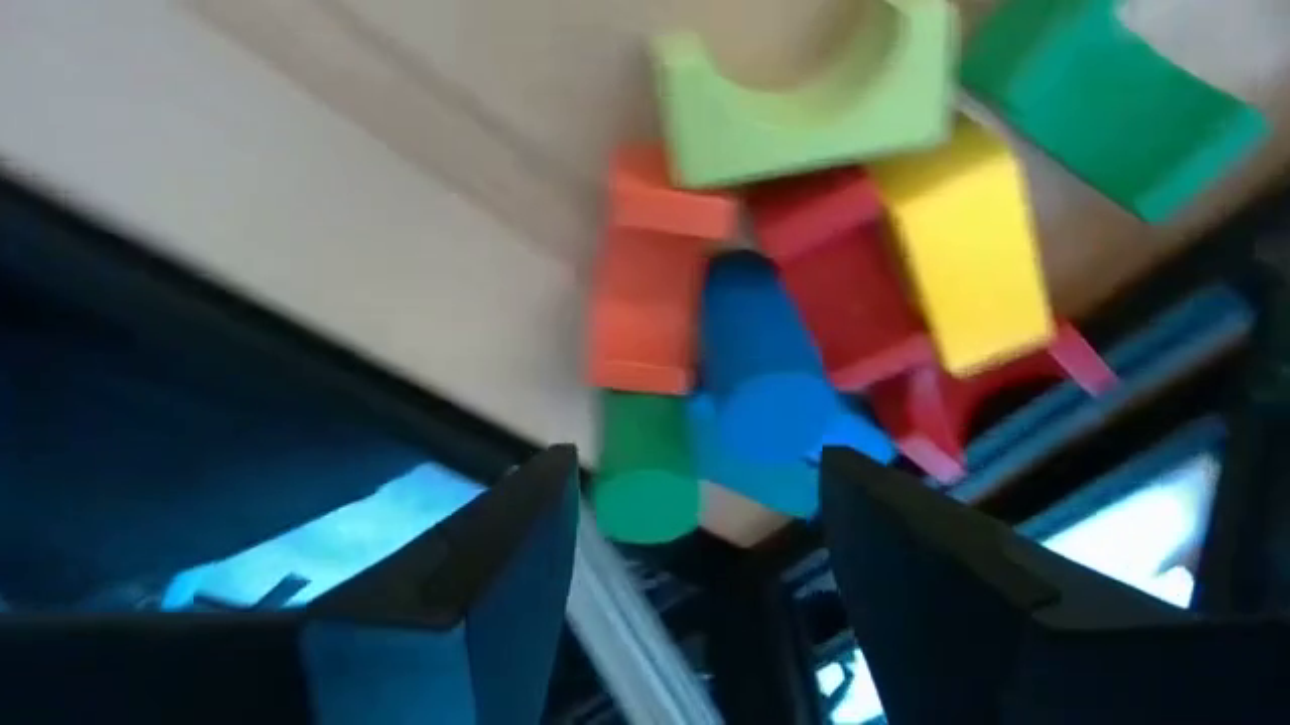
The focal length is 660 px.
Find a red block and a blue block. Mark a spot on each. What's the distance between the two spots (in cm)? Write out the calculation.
Red block: at (924, 401), depth: about 20.6 cm
Blue block: at (762, 375), depth: about 17.7 cm
Gap across the image: about 5.7 cm
Depth gap = 20.6 - 17.7 = 2.9 cm
Total distance = sqrt(gap across the image^2 + depth gap^2) = sqrt(5.7^2 + 2.9^2) = 6.4 cm
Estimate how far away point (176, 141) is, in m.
0.168
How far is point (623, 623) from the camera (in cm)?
22.3
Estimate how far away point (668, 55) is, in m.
0.137
